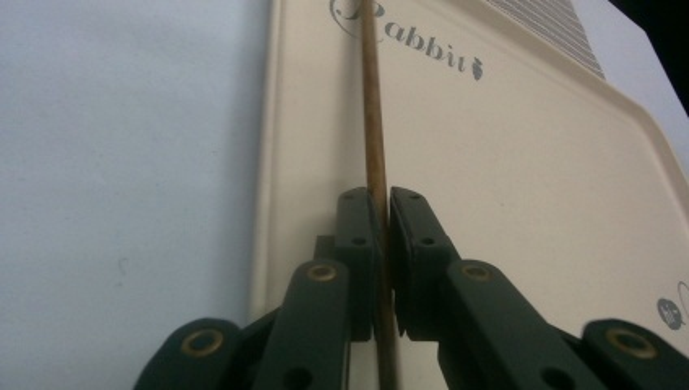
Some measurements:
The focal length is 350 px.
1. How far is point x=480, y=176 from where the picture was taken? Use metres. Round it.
0.17
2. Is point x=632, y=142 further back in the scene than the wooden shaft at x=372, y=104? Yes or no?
yes
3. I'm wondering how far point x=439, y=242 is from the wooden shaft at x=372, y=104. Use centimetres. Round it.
7
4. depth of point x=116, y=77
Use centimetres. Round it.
10
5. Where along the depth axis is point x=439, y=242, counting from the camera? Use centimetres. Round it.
8
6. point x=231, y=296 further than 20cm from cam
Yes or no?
no
